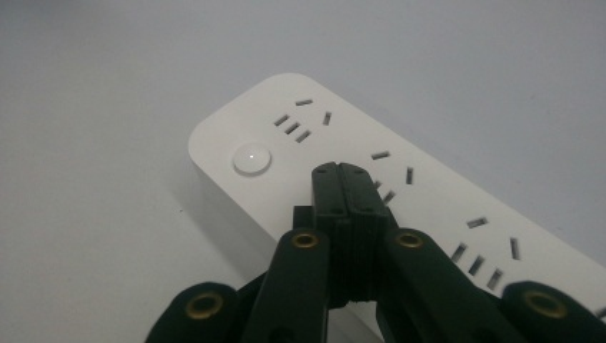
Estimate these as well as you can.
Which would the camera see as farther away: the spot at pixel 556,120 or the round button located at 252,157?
Looks like the spot at pixel 556,120.

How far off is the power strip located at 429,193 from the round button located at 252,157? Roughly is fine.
The distance is about 7 centimetres.

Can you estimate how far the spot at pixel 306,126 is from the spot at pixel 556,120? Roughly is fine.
It's about 16 centimetres.

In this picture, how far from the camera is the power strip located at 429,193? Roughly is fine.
Maybe 12 centimetres.

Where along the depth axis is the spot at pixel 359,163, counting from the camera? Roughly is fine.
Approximately 12 centimetres.

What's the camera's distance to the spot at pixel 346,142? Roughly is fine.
I'd estimate 13 centimetres.

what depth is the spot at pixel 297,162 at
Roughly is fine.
Around 12 centimetres.

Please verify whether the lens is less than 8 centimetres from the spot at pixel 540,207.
nope

